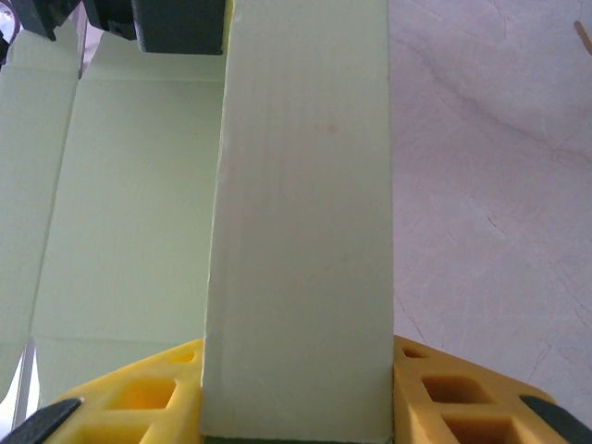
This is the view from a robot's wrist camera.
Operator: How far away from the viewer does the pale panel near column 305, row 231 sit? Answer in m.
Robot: 0.075 m.
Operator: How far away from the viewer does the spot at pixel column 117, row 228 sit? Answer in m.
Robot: 0.171 m.
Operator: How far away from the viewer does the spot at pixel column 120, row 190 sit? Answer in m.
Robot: 0.173 m.
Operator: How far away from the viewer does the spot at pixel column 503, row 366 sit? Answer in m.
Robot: 0.203 m.
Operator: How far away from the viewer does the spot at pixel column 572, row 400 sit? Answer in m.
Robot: 0.189 m.
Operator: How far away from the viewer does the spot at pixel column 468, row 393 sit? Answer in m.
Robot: 0.066 m.
